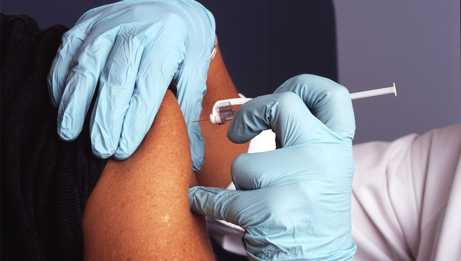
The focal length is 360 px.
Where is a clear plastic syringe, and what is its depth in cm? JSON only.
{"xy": [228, 110], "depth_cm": 24.3}
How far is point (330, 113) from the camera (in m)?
0.22
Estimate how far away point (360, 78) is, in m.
0.33
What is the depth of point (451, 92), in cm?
29.4
